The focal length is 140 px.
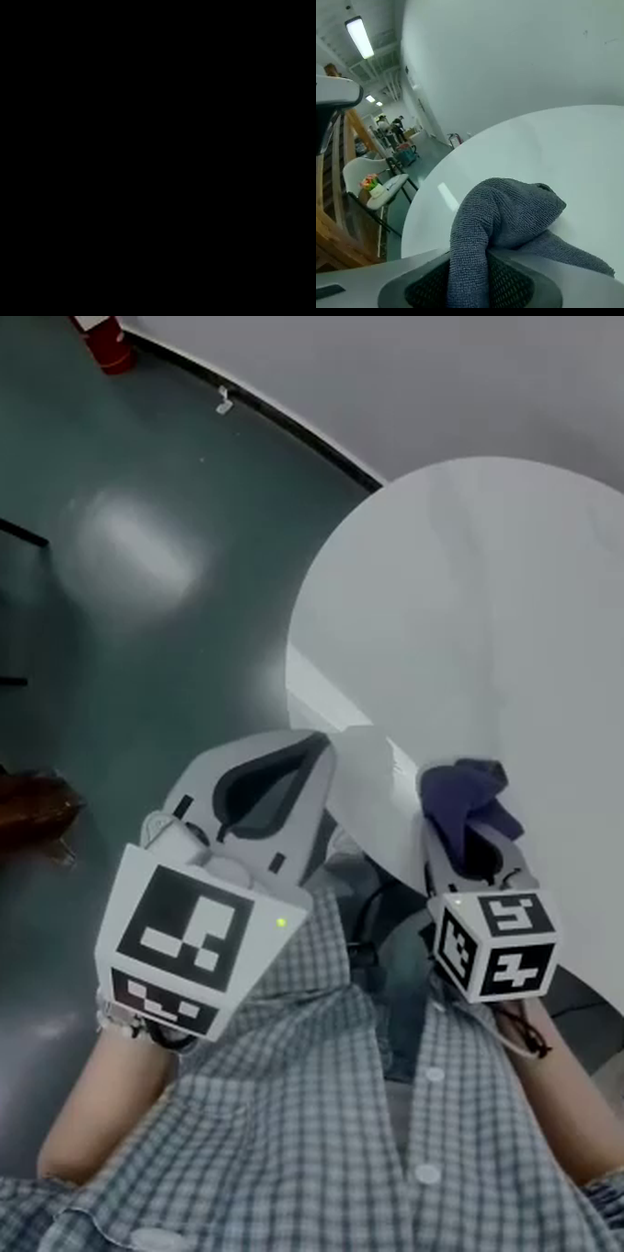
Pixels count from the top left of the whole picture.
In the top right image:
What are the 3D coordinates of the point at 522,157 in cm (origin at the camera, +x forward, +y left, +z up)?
(21.8, -8.5, -0.4)

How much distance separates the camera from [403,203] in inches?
63.73

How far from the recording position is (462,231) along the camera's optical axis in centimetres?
8.4

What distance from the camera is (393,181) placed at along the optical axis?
1.151m

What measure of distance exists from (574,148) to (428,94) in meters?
2.348

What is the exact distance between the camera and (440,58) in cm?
122.3

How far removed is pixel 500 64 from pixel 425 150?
2.963 m

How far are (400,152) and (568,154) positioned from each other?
3.017 m

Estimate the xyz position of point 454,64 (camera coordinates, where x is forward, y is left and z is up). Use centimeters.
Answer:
(107.5, 12.7, 73.2)

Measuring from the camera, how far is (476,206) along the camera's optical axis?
3.71 inches

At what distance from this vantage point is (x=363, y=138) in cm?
209.1

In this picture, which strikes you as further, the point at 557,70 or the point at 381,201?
the point at 381,201

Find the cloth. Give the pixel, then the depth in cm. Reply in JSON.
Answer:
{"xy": [492, 215], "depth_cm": 9.1}

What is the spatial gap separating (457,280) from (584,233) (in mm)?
111

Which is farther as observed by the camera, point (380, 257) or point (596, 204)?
point (380, 257)

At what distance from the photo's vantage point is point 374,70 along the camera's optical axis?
108.89 inches

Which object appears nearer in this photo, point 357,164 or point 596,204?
point 596,204

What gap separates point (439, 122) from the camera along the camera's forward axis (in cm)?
250.5
